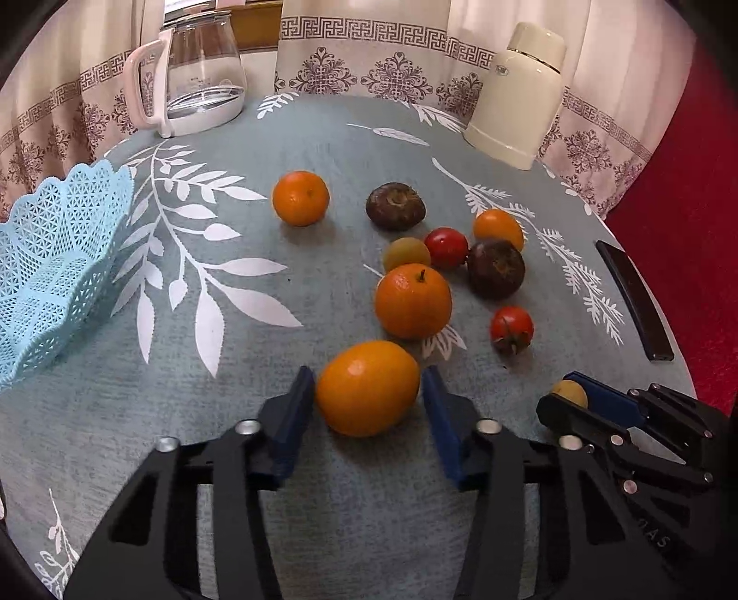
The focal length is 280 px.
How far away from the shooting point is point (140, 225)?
17.3cm

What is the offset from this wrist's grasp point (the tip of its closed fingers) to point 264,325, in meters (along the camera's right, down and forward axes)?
(-0.053, -0.023, 0.012)

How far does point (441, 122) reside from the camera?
0.422 meters

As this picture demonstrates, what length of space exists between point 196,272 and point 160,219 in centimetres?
8.1

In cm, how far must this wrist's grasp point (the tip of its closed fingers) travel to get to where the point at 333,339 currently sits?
2.7

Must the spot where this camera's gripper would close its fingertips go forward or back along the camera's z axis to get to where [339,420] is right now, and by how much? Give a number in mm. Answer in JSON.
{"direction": "back", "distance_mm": 30}

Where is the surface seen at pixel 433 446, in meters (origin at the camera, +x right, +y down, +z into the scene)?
(0.031, 0.066, 0.115)

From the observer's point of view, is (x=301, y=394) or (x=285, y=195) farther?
(x=285, y=195)

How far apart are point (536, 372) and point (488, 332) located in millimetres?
41

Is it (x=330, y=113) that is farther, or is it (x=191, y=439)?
(x=330, y=113)

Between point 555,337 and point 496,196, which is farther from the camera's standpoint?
point 496,196

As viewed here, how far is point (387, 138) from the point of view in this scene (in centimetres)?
31.3

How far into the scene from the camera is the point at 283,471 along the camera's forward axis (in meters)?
0.068

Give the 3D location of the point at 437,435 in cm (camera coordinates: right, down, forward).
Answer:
(2.5, 4.6, 8.8)

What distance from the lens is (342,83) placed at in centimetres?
46.2

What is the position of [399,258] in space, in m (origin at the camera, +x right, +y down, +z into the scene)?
(0.019, -0.025, 0.163)

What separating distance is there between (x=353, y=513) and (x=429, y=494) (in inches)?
1.34

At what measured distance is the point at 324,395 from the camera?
104 millimetres

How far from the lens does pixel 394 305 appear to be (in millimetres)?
134

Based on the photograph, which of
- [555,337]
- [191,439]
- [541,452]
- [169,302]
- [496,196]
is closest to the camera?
[541,452]

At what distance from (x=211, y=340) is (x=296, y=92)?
514mm

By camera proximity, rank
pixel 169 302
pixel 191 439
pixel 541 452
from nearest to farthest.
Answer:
pixel 541 452, pixel 191 439, pixel 169 302

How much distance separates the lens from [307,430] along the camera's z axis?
113 millimetres

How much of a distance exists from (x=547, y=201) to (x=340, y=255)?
1.001 ft

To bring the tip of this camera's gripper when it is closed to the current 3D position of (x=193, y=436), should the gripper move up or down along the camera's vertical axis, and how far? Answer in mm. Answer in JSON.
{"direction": "down", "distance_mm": 25}

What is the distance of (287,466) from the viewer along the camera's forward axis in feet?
0.235

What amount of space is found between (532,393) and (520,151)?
0.378m
